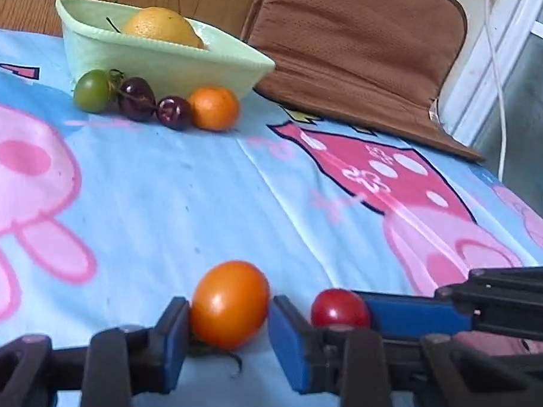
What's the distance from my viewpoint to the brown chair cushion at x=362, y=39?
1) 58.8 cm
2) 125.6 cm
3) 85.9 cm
1
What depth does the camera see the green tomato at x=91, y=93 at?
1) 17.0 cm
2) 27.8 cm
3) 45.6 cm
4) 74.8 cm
2
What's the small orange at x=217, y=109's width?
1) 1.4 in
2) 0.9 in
1
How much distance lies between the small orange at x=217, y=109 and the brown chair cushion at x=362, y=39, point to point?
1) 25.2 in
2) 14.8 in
2
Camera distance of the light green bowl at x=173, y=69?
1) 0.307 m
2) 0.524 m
1
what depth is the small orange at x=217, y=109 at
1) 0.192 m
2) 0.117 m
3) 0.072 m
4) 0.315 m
4
